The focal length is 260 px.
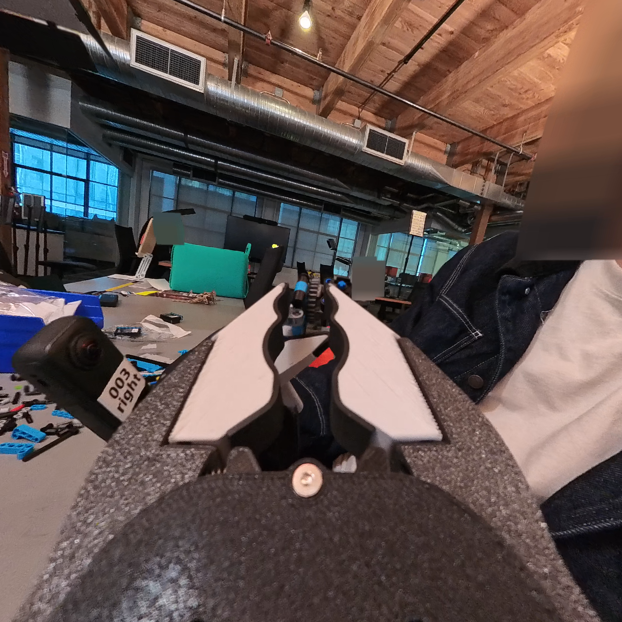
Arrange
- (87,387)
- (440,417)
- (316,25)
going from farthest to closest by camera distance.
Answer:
(316,25), (87,387), (440,417)

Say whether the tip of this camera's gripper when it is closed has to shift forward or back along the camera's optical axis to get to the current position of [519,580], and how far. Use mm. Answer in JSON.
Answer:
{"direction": "back", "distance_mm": 113}

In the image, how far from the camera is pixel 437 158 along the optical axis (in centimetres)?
451.7

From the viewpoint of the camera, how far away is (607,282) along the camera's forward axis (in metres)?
0.287

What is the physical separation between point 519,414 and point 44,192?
24.009ft

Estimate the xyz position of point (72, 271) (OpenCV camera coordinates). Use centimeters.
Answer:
(-277.5, -45.7, 303.1)

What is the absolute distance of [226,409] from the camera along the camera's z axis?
6.9 cm

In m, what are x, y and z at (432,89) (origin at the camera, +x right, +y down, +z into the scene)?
(1.570, -2.845, 3.358)

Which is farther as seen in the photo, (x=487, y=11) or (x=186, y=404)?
(x=487, y=11)

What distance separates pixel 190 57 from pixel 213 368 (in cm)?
398.6

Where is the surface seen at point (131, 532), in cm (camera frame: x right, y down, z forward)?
(-3.1, 3.8, 4.5)

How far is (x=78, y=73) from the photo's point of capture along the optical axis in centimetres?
394.7

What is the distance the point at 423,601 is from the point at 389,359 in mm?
55

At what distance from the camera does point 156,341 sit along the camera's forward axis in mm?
662

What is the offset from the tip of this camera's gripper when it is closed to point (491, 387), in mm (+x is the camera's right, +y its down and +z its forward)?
(209, 103, 149)

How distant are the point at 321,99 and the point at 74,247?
4968 millimetres

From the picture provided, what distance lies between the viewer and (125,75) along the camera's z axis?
9.238ft

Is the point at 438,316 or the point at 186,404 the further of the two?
the point at 438,316

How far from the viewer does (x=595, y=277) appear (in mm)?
296

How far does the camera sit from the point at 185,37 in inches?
127.78

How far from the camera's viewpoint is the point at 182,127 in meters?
4.473

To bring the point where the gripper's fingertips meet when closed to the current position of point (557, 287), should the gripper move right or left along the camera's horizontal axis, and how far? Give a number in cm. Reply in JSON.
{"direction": "right", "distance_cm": 29.3}

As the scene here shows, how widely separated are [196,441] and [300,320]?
96mm

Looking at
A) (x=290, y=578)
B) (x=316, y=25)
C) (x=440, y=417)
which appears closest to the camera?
(x=290, y=578)

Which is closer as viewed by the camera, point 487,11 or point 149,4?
point 487,11

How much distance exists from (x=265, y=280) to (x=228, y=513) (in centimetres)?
113.6

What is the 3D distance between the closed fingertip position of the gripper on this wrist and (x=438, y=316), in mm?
288
